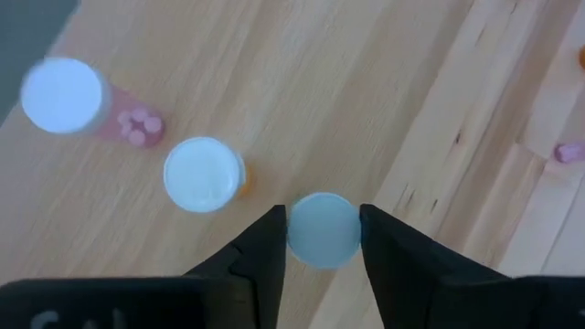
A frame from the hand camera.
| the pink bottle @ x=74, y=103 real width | 2.1 cm |
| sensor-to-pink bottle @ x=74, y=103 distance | 9.9 cm |
